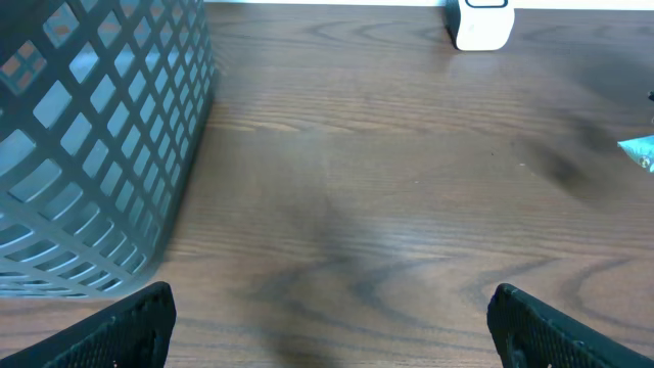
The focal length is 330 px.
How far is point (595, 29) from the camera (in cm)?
61.5
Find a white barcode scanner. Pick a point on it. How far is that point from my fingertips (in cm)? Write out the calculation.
Where the fingertips would meet: pixel (326, 302), depth ≈ 9.5 cm
White barcode scanner: pixel (480, 18), depth ≈ 51.7 cm
Ahead = object depth - fingertip depth = 51.7 - 9.5 = 42.2 cm
Right of the fingertips ≈ 23.8 cm
Down from the fingertips ≈ -29.4 cm
Distance = √(ahead² + right² + down²) = √(42.2² + 23.8² + (-29.4)²) = 56.7 cm
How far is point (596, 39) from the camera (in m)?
0.595
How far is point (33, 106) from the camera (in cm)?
16.0
